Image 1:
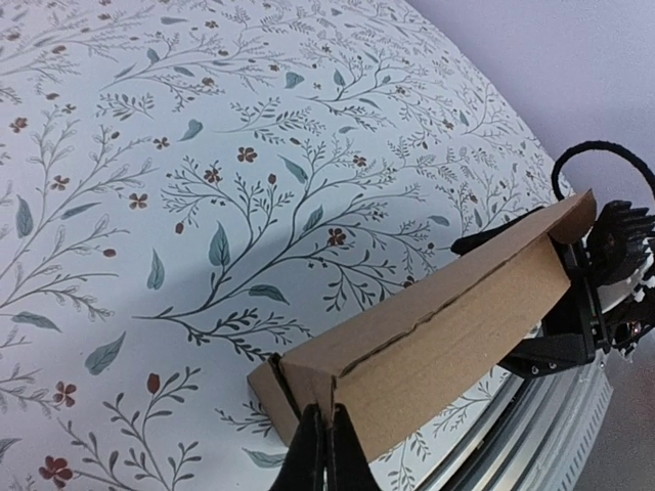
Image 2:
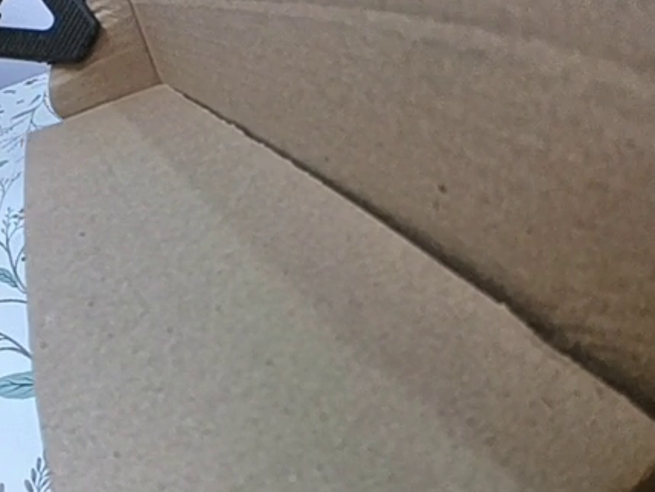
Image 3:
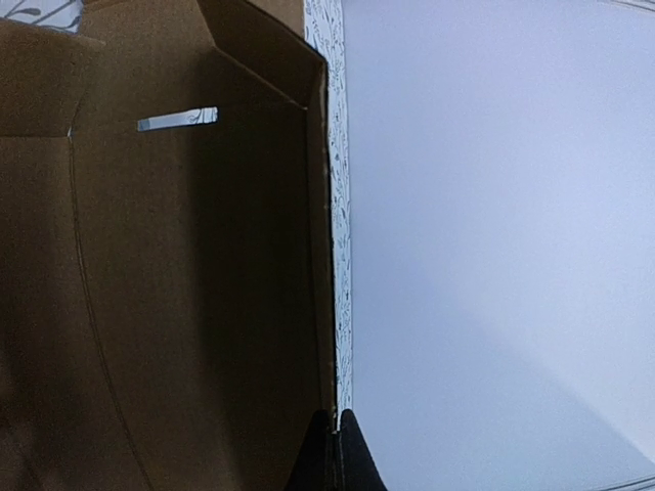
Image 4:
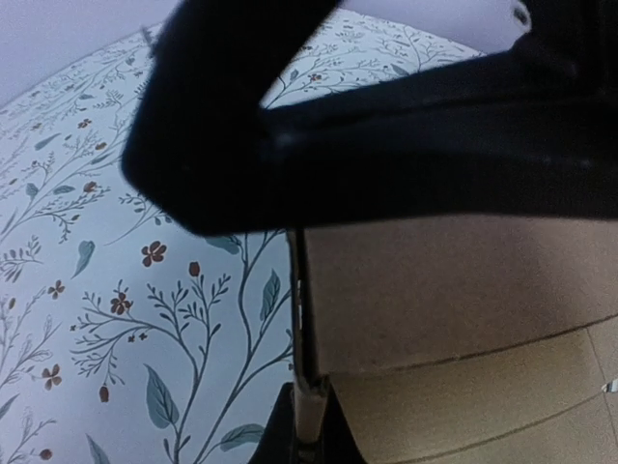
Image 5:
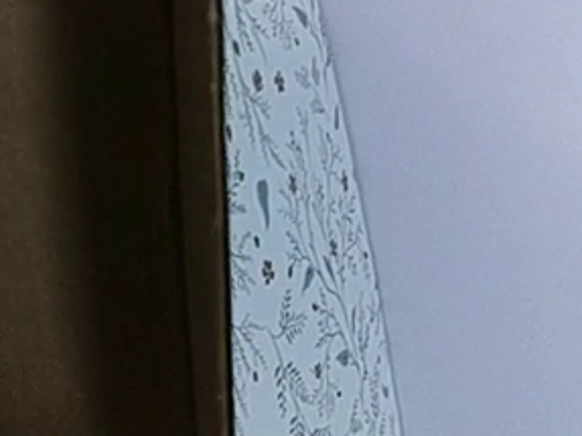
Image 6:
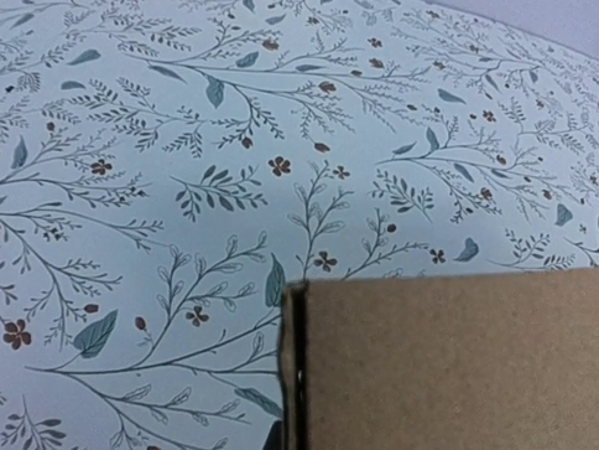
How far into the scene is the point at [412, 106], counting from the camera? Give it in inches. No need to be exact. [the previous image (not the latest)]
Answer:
About 24 inches
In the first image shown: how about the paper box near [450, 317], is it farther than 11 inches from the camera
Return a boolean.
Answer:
False
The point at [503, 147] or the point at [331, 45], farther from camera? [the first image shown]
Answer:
The point at [503, 147]
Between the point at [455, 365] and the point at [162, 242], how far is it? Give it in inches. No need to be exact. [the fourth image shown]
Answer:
About 7 inches
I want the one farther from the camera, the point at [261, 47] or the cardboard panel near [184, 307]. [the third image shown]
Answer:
The cardboard panel near [184, 307]
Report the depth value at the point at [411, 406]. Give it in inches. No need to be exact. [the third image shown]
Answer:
About 26 inches
